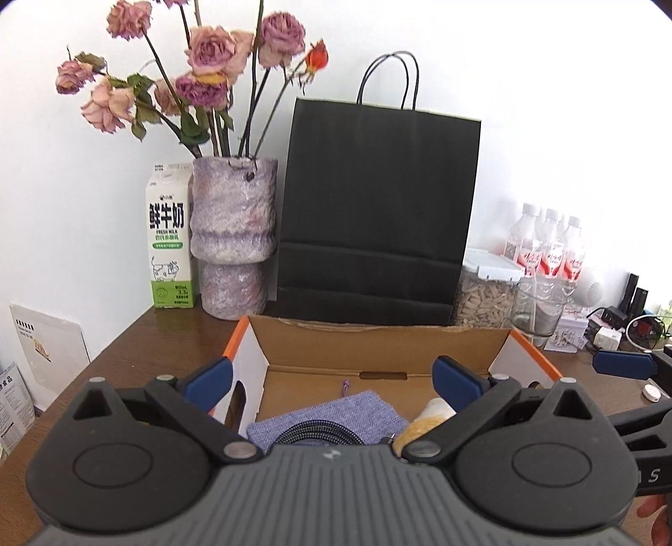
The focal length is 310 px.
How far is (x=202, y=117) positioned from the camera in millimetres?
352

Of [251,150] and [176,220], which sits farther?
[251,150]

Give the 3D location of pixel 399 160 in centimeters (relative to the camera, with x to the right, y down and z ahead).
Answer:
(8.7, -16.0, 38.6)

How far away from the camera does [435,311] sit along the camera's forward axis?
0.44 m

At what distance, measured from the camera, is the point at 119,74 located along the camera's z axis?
427 millimetres

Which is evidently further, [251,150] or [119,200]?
[119,200]

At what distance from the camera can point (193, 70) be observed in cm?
25.5

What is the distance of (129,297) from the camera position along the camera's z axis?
590 mm

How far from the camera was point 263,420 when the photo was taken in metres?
0.28

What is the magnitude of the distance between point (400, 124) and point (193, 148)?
0.937 ft

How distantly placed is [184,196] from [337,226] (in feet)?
0.78

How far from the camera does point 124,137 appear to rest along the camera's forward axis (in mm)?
473

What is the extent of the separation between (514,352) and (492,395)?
0.32 metres

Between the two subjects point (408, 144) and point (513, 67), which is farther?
point (513, 67)

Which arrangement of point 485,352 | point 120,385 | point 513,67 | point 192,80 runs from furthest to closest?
point 513,67 > point 485,352 > point 120,385 > point 192,80

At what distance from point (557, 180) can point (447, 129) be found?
311 millimetres

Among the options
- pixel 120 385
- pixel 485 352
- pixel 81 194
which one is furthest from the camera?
pixel 81 194

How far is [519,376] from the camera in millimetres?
318

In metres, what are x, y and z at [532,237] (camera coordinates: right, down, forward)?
(0.353, -0.078, 0.471)

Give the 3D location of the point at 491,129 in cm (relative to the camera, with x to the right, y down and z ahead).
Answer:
(28.0, -26.9, 45.7)

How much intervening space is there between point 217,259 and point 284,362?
0.565ft

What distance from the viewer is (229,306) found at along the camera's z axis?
45.7 cm

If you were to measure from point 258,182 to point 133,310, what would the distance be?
44.4 centimetres
